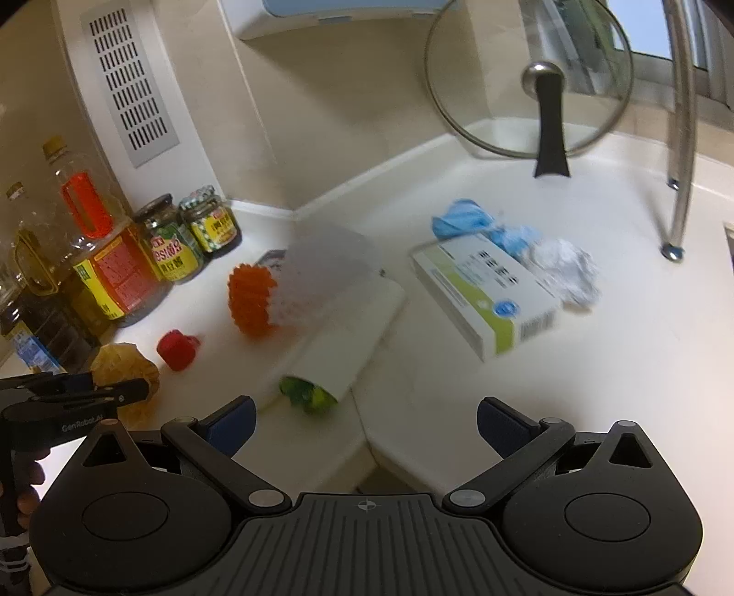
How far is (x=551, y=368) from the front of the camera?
20.3cm

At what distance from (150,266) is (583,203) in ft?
1.917

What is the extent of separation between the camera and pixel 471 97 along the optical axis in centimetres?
49.9

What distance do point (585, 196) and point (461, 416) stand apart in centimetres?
35.6

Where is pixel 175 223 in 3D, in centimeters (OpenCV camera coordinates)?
(-25.9, -13.1, 40.7)

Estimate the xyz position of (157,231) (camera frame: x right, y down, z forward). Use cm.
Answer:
(-27.9, -11.8, 39.2)

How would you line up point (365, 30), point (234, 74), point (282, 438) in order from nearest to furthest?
1. point (282, 438)
2. point (234, 74)
3. point (365, 30)

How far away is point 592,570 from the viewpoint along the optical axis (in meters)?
0.032

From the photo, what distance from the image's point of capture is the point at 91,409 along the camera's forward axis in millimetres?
154

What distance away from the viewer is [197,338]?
0.336m

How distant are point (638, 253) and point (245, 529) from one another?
0.376 meters

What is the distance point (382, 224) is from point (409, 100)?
0.640 feet

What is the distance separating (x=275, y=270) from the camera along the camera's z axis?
1.070 ft

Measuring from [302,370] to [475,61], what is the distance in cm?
61.6

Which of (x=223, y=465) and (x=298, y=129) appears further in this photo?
(x=298, y=129)

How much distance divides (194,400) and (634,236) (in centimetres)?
46.9

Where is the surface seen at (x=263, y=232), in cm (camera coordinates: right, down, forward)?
(-13.4, -11.5, 43.3)

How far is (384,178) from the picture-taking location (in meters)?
0.415

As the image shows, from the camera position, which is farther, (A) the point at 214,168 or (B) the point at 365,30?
(A) the point at 214,168

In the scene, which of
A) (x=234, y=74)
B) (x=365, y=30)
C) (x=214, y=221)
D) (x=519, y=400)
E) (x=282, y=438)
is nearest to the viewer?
(x=519, y=400)

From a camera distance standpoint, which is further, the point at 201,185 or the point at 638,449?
the point at 201,185

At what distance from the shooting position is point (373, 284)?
0.905ft

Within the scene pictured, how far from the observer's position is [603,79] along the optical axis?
1.213 feet
